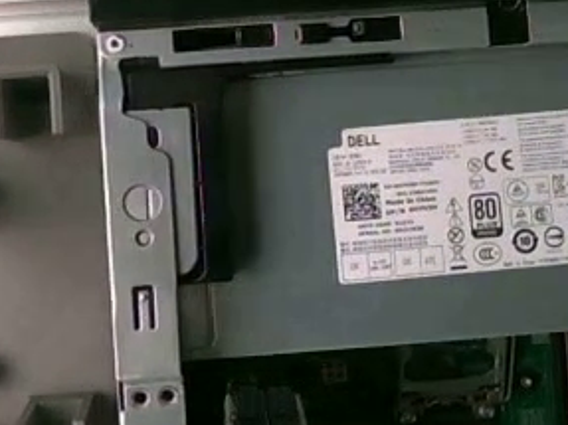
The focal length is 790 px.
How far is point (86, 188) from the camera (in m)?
0.370
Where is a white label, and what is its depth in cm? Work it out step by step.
Position in the image: (479, 194)
Opposite edges: (463, 118), (477, 270)
Size in pixels = sqrt((477 - 463)^2 + (270 - 118)^2) = 153 px
Real size: about 4.2 cm
Distance = focal length * real size / size in pixels = 790 * 4.2 / 153 = 21.7 cm
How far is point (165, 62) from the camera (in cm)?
20.6
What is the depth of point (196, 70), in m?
0.207
